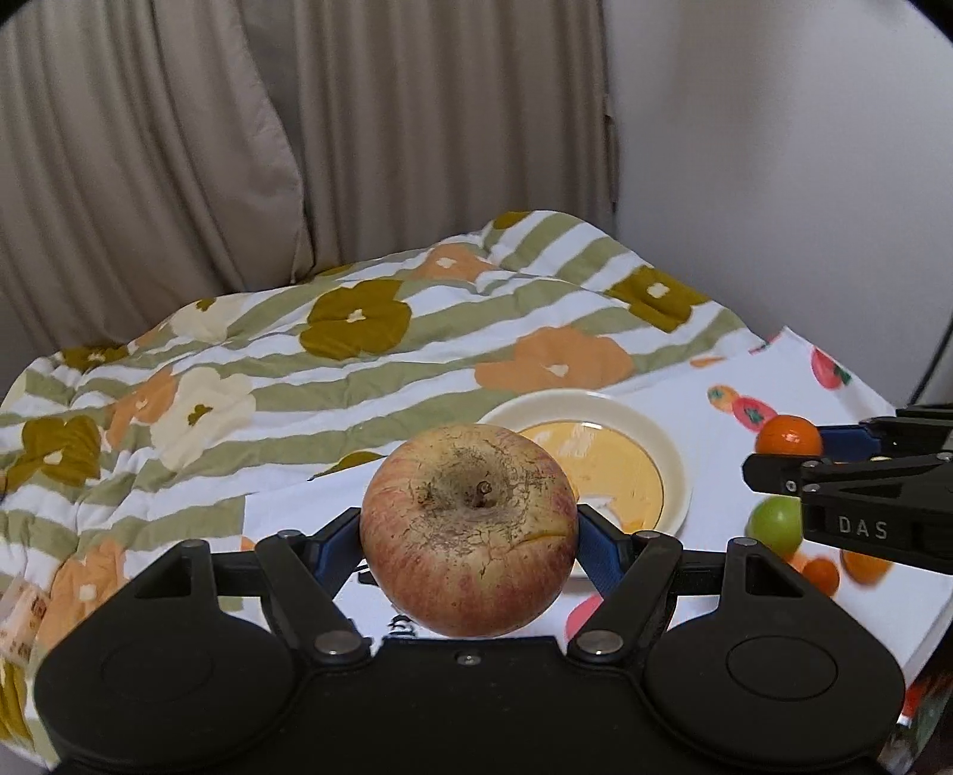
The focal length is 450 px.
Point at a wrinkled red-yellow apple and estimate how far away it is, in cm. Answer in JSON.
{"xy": [469, 531], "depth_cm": 11.2}
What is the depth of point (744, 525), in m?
0.321
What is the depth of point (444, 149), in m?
1.156
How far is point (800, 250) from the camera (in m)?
0.753
